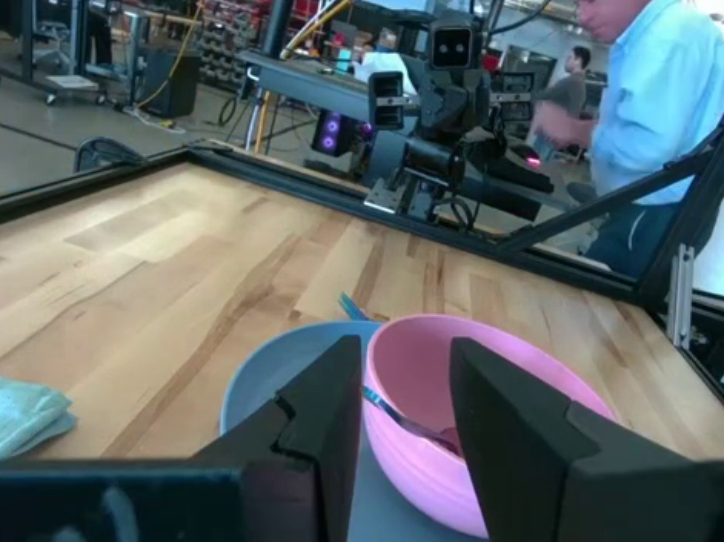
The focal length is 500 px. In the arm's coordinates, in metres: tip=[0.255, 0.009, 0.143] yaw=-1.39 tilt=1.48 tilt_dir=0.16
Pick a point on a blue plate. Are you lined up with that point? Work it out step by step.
Blue plate: pixel (386, 519)
Where the gripper would land if it went straight down: below the image
Error right in the image ≈ 0.053 m
Error up in the image ≈ 0.106 m
Image right, in the arm's axes = (cos(yaw), sin(yaw)) = (cos(-1.39), sin(-1.39)) = (0.180, -0.984)
Image up, in the arm's axes = (-sin(yaw), cos(yaw)) = (0.984, 0.180)
Move = error right · image right + error up · image up = 0.053 · (0.180, -0.984) + 0.106 · (0.984, 0.180) = (0.114, -0.033) m
Goal = tip + move = (0.255, 0.009) + (0.114, -0.033) = (0.369, -0.024) m
Distance to move = √(0.114² + (-0.033)²) = 0.119 m
Lined up (within 0.02 m)? 0.119 ≥ 0.02, so no
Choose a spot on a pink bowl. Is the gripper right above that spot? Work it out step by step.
Pink bowl: pixel (408, 378)
Where the gripper would land if it went straight down: below the image
Error right in the image ≈ 0.058 m
Error up in the image ≈ 0.182 m
Image right, in the arm's axes = (cos(yaw), sin(yaw)) = (cos(-1.39), sin(-1.39)) = (0.180, -0.984)
Image up, in the arm's axes = (-sin(yaw), cos(yaw)) = (0.984, 0.180)
Move = error right · image right + error up · image up = 0.058 · (0.180, -0.984) + 0.182 · (0.984, 0.180) = (0.190, -0.024) m
Goal = tip + move = (0.255, 0.009) + (0.190, -0.024) = (0.445, -0.015) m
Distance to move = √(0.190² + (-0.024)²) = 0.192 m
Lined up (within 0.02 m)? 0.192 ≥ 0.02, so no
